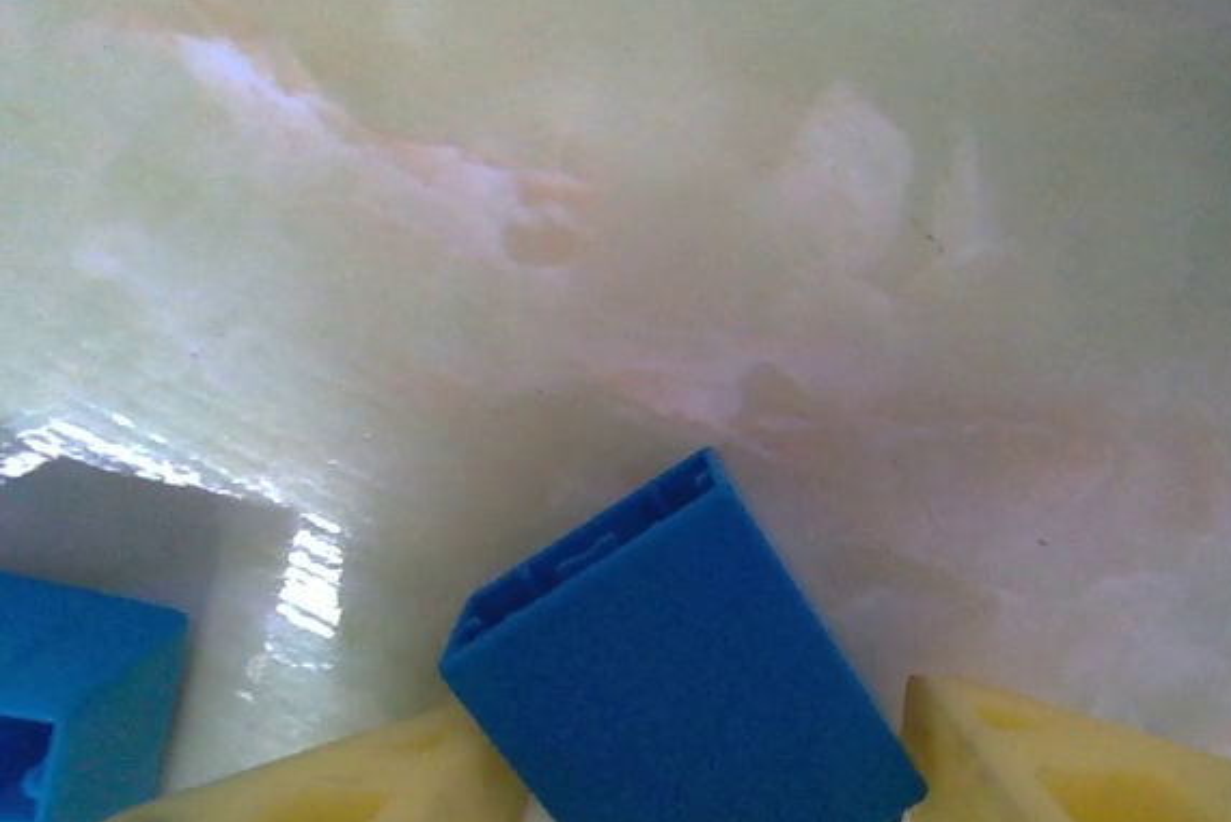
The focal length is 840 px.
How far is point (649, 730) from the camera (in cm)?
7.6
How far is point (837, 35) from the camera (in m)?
0.083
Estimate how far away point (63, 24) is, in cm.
7.8
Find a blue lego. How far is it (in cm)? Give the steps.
Position in the image: (649, 669)
Edges: (544, 803), (823, 626)
Span in the image = √((823 - 544)² + (803 - 626)²) = 330 px
True span ≈ 3.0 cm
Distance from the camera = focal length × true span / span in the image = 840 × 3.0 / 330 = 7.6 cm
